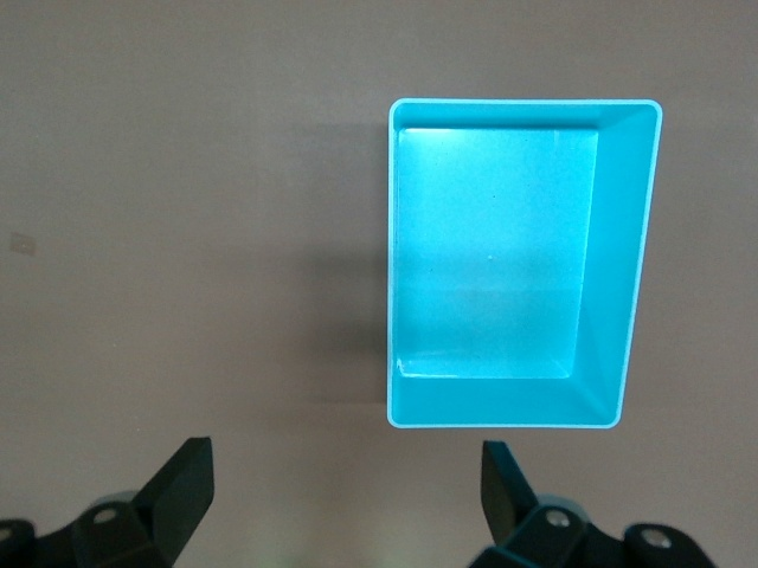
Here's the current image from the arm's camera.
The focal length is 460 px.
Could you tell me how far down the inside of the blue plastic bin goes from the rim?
9.7 centimetres.

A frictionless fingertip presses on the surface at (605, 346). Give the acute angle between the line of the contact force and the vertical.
87 deg.

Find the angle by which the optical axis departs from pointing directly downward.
13 deg.

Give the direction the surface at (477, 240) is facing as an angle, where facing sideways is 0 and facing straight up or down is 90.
90 deg.

